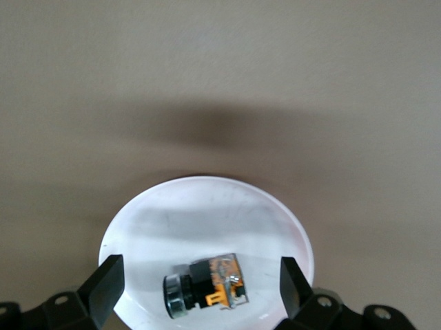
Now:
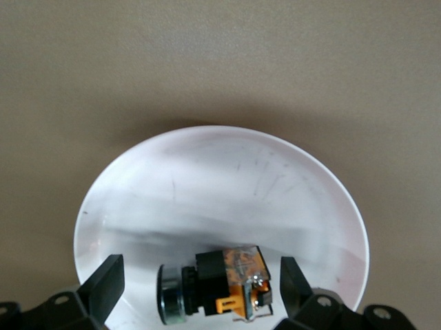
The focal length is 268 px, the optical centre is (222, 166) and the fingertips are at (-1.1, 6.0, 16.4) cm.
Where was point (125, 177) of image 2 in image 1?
[131, 216]
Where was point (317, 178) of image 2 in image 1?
[268, 201]
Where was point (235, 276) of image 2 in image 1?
[218, 278]
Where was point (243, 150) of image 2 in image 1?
[214, 187]
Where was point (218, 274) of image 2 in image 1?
[205, 278]
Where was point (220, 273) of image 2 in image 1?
[207, 277]
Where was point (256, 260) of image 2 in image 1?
[233, 264]
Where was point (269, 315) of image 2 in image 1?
[245, 302]
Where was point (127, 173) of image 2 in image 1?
[132, 213]
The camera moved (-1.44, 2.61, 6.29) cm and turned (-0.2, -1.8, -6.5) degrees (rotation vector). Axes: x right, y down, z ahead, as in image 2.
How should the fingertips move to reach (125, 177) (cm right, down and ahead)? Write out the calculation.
Same point in image 1: (131, 216)
Lens distortion: small
With the camera's turn undone = (131, 216) rotated by (0.2, 1.8, 6.5) degrees = (135, 204)
Shift in y = 204 - 177 = 27 px
Pixels from centre = 204 - 166 = 38 px
Depth = (focal length × move down - pixels from centre × move ahead) / shift = (268 × 2.61 - 38 × 6.29) / 27 = (699.48 - 239.02) / 27 = 460.46 / 27 = 17.1 cm
Right of the camera = (x - centre x) × depth / focal length = (125 - 222) × 17.1 / 268 = -6.2 cm
Down from the camera = (y - centre y) × depth / focal length = (177 - 166) × 17.1 / 268 = 0.7 cm
From the fingertips = (right, down, depth) - fingertips = (-6.2, 0.7, 17.1) - (-1.1, 6.0, 16.4) = (-5.1, -5.3, 0.7) cm
Would the fingertips close on that exact spot? no
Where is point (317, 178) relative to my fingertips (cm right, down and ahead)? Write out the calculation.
Same point in image 1: (268, 201)
Lens distortion: small
With the camera's turn undone = (268, 201) rotated by (0.2, 1.8, 6.5) degrees = (272, 206)
Shift in x = 272 - 317 = -45 px
Pixels from centre = 272 - 222 = 50 px
Depth = (focal length × move right - pixels from centre × move ahead) / shift = (268 × (-1.44) - 50 × 6.29) / (-45) = (-385.92 - 314.5) / (-45) = -700.42 / (-45) = 15.6 cm
Right of the camera = (x - centre x) × depth / focal length = (317 - 222) × 15.6 / 268 = 5.5 cm
Down from the camera = (y - centre y) × depth / focal length = (178 - 166) × 15.6 / 268 = 0.7 cm
From the fingertips = (right, down, depth) - fingertips = (5.5, 0.7, 15.6) - (-1.1, 6.0, 16.4) = (6.6, -5.3, -0.8) cm
Would the fingertips close on that exact spot? no
